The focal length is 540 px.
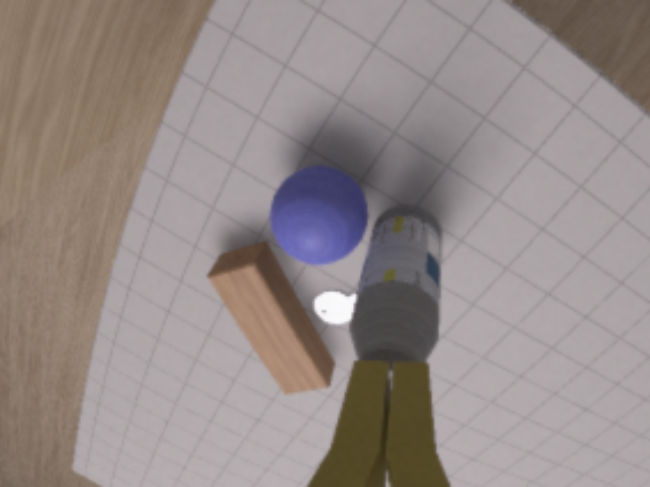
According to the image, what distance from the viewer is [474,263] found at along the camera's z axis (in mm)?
338

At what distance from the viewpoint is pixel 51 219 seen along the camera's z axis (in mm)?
1541

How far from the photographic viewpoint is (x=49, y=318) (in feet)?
5.90

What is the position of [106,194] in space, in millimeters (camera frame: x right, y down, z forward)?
(-625, -137, 1443)

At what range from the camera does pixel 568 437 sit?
1.358 feet

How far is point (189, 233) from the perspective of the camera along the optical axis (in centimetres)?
37.2

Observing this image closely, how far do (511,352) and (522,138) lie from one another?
0.17 metres

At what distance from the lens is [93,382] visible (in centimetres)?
50.0

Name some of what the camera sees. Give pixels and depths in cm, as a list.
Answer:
- block (272,318): 35.9 cm
- bottle (398,288): 25.5 cm
- ball (318,214): 28.1 cm
- key (334,306): 37.6 cm

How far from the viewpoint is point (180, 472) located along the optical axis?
1.833 feet

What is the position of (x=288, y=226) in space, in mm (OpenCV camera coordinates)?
(-20, -9, 287)

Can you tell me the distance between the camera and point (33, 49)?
26.18 inches
